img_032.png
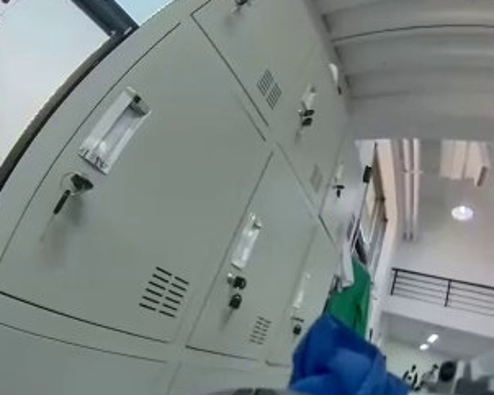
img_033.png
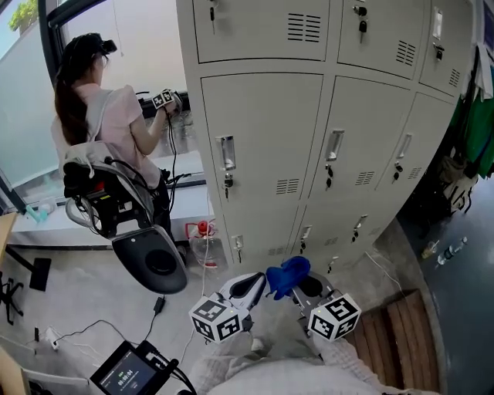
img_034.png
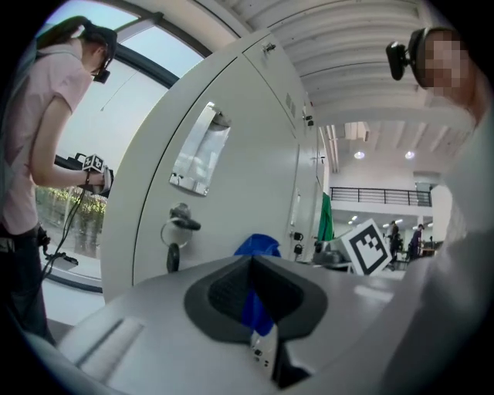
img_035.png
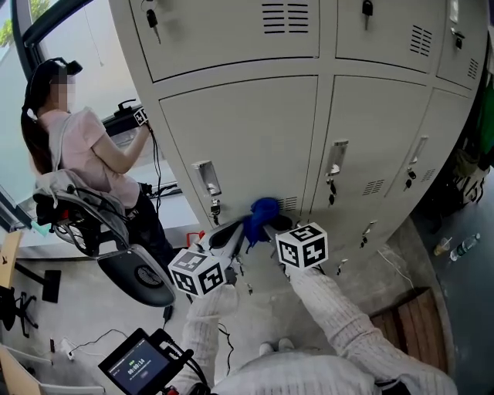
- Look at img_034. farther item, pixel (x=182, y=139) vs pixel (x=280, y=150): Pixel (x=280, y=150)
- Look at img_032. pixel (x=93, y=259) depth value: 10.1 inches
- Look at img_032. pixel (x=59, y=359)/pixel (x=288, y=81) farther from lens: Pixel (x=288, y=81)
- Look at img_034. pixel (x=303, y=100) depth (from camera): 16.2 inches
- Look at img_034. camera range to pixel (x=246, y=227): 7.0 inches
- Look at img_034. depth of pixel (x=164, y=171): 3.6 inches
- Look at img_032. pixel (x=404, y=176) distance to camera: 184.3 inches
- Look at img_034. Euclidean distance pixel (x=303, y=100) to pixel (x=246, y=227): 23.8 inches
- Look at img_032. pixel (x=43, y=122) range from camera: 8.8 inches
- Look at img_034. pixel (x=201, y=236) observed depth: 4.8 inches
